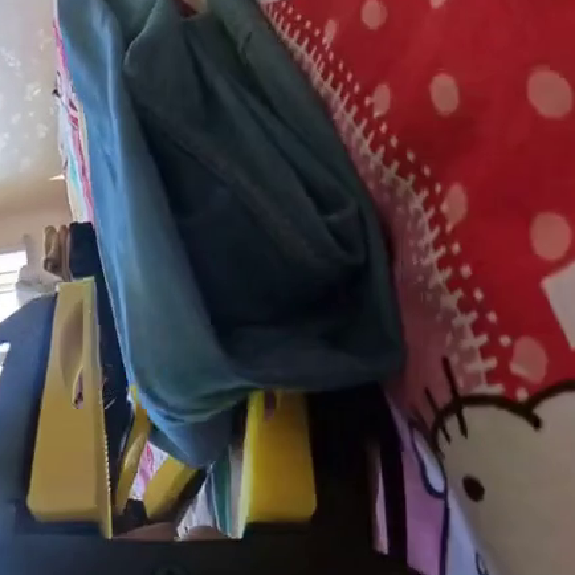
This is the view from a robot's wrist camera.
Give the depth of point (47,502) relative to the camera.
About 4.9 centimetres.

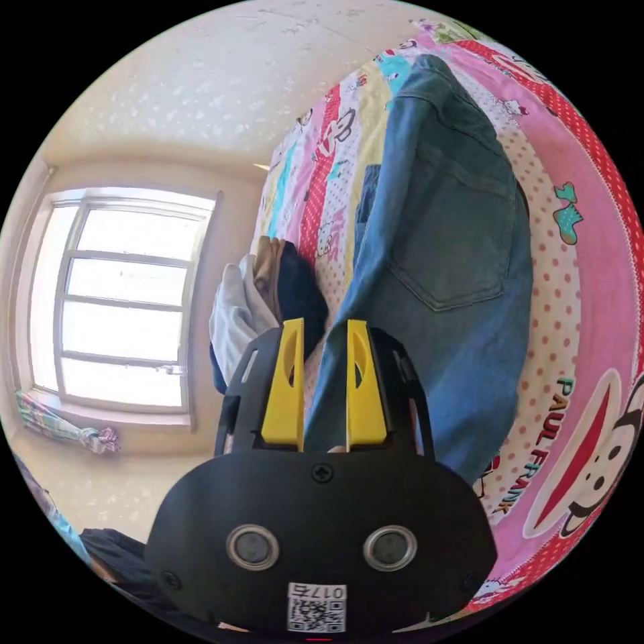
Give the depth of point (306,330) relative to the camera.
About 37.0 centimetres.

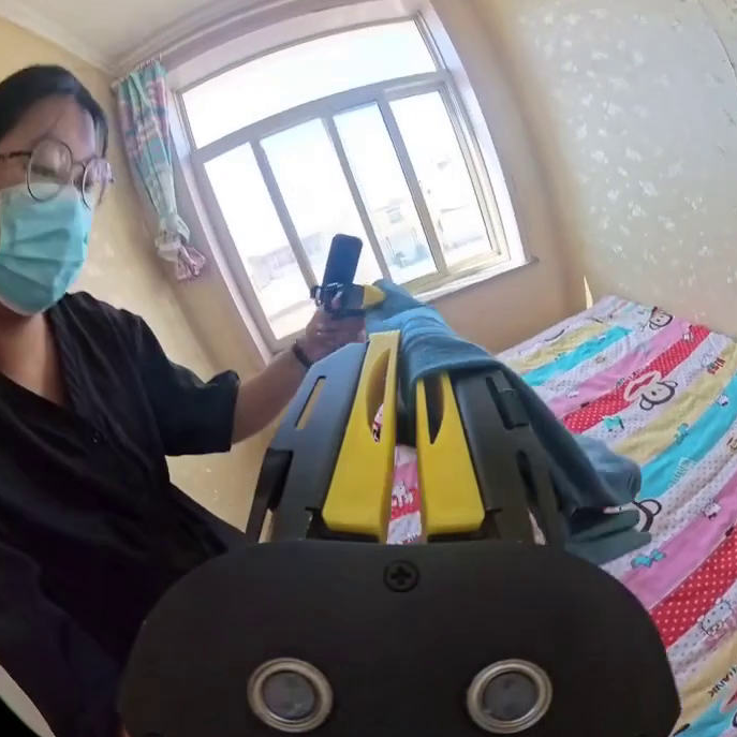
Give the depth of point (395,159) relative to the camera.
About 162.9 centimetres.

